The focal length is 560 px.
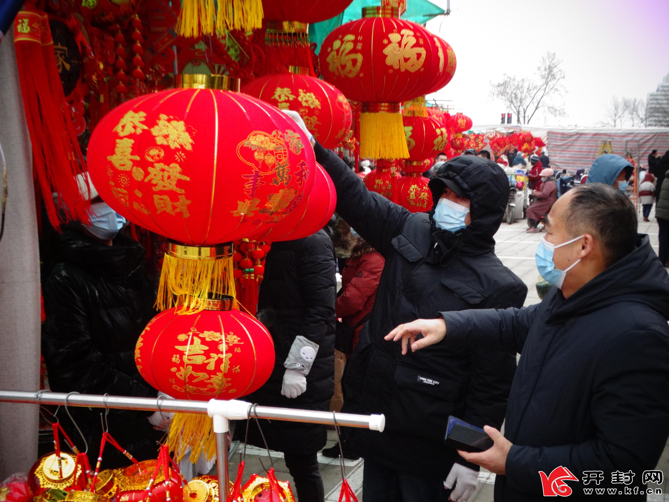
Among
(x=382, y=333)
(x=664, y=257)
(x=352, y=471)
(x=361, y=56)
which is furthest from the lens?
(x=664, y=257)

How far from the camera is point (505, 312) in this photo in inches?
75.6

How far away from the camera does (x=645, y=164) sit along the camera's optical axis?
2200cm

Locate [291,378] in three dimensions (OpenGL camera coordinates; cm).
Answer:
(-20, -58, -252)

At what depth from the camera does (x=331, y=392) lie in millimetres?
2756

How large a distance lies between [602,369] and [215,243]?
104 cm

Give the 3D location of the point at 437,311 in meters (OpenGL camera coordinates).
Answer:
(0.39, -0.23, -2.08)

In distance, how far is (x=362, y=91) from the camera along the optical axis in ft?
10.1

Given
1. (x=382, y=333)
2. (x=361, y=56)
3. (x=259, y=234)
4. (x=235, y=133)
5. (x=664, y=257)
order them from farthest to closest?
(x=664, y=257) > (x=361, y=56) > (x=382, y=333) > (x=259, y=234) > (x=235, y=133)

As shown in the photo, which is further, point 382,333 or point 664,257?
point 664,257

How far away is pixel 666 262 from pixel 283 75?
353 inches

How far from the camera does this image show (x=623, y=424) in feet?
4.40

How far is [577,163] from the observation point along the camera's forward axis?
22.6 meters

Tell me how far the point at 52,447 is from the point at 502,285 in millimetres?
2408

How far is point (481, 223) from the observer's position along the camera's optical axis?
2.11m

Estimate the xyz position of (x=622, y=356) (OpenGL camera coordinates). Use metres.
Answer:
(0.71, -0.26, -1.37)

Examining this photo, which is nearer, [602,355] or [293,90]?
[602,355]

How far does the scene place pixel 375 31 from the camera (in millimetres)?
2943

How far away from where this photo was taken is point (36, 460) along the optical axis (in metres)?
2.04

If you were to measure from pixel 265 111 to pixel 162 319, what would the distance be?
2.18ft

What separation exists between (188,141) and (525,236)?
1371cm

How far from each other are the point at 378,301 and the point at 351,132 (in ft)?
7.72

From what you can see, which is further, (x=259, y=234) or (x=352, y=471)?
(x=352, y=471)
